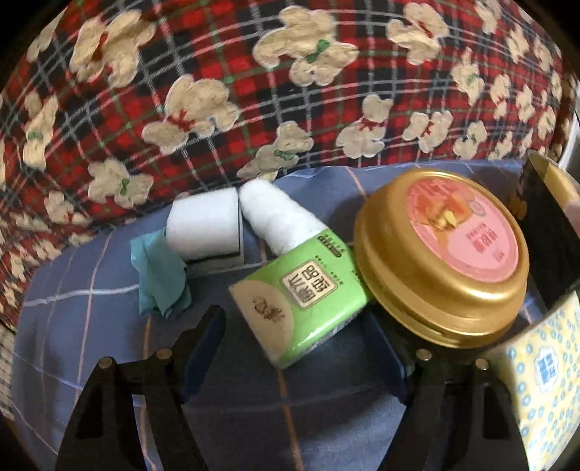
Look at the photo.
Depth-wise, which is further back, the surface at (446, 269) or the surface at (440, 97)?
The surface at (440, 97)
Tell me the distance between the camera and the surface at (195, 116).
~13.7 centimeters
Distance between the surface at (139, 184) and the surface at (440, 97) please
~32.5 centimeters
